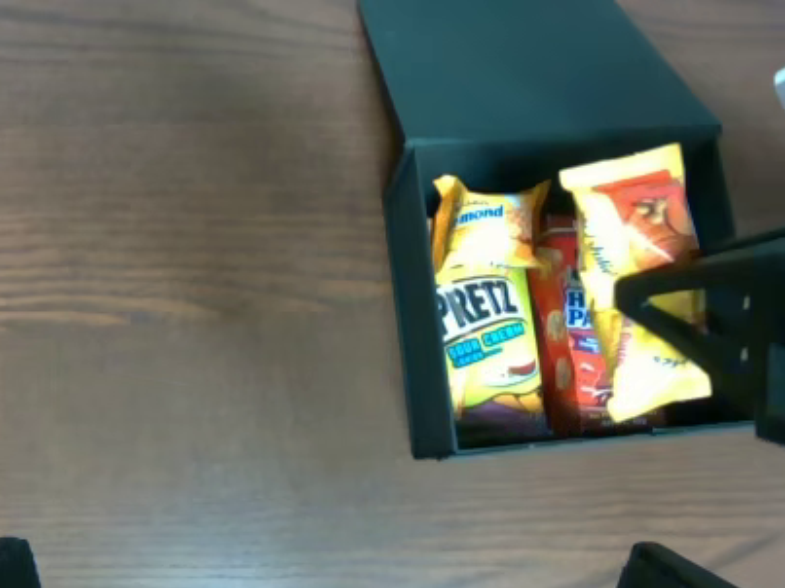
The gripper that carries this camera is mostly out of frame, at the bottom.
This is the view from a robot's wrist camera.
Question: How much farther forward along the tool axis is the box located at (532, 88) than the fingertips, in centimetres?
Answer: Roughly 36.9 cm ahead of the tips.

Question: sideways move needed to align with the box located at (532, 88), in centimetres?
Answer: Should be 13.6 cm right.

